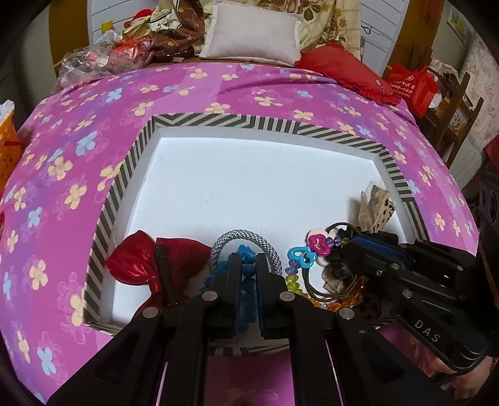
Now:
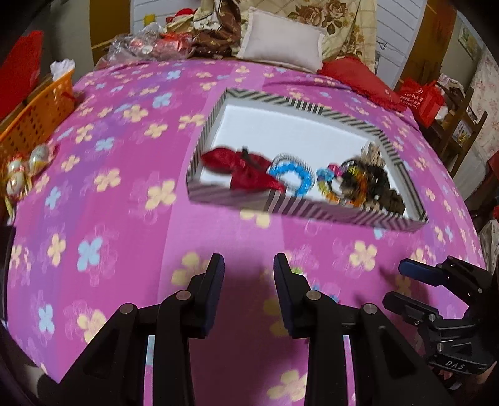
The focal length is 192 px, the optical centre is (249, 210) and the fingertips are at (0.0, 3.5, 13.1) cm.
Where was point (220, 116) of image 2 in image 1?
[145, 160]
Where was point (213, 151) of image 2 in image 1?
[122, 246]
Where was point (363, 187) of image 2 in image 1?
[361, 284]
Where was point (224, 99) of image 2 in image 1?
[152, 131]
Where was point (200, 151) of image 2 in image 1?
[105, 247]
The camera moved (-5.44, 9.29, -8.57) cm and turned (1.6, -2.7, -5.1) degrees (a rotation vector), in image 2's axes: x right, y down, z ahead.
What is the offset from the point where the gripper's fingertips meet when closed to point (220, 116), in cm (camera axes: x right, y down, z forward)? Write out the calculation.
Same point in image 1: (145, 160)
Lens distortion: too large to triangulate
Depth: about 27.1 cm
Right of the camera: about -4.6 cm
Down from the camera: about -14.5 cm
Offset = (right, down, depth) - fingertips = (-4.6, -14.5, 27.1) - (0.0, 3.5, 13.1) = (-4.6, -18.0, 14.0) cm
Is that point where the fingertips would close? no
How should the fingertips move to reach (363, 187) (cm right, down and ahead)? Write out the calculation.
Same point in image 1: (361, 284)
Lens distortion: too large to triangulate
Depth: about 20.5 cm
Right of the camera: about 13.9 cm
Down from the camera: about -2.8 cm
Offset = (right, down, depth) - fingertips = (13.9, -2.8, 20.5) - (0.0, 3.5, 13.1) = (13.9, -6.3, 7.4) cm
Is that point where the fingertips would close? no
